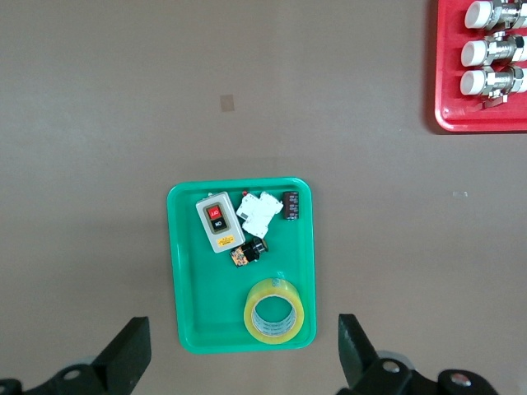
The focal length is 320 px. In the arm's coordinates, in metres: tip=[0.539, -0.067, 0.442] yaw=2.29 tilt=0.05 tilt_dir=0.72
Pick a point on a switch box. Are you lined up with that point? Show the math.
Switch box: pixel (218, 225)
Spot straight below the gripper: (260, 204)
Offset right in the picture ≈ -0.074 m
Offset up in the picture ≈ -0.032 m
Picture right, in the arm's axes = (cos(yaw), sin(yaw)) = (cos(2.29), sin(2.29)) = (-0.659, 0.752)
Picture up, in the arm's axes = (-sin(yaw), cos(yaw)) = (-0.752, -0.659)
Move = offset right × picture right + offset up × picture up = -0.074 × (-0.659, 0.752) + (-0.032) × (-0.752, -0.659) = (0.073, -0.035) m
Goal = tip + move = (0.539, -0.067) + (0.073, -0.035) = (0.612, -0.102) m
Distance to move = √(0.073² + (-0.035)²) = 0.081 m
Lined up (within 0.02 m)? 0.081 ≥ 0.02, so no
